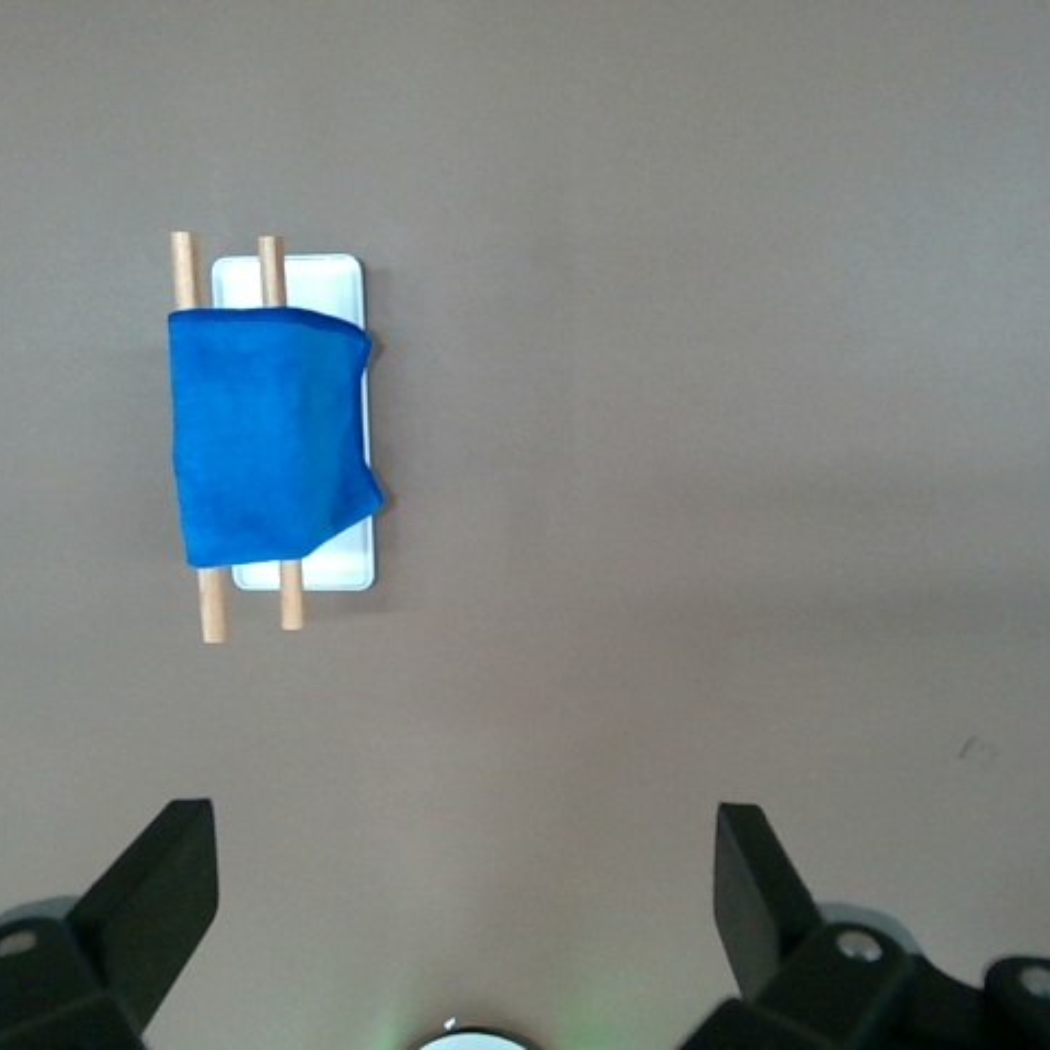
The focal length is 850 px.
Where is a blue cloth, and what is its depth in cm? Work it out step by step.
Position in the image: (276, 480)
Edges: (263, 310), (284, 558)
Size in pixels = sqrt((284 - 263)**2 + (558 - 310)**2) = 249 px
True size ~ 14.9 cm
Distance from the camera = focal length * true size / size in pixels = 850 * 14.9 / 249 = 50.9 cm
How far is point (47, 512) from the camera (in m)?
0.640
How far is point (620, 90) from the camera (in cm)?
56.7
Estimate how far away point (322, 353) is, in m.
0.534
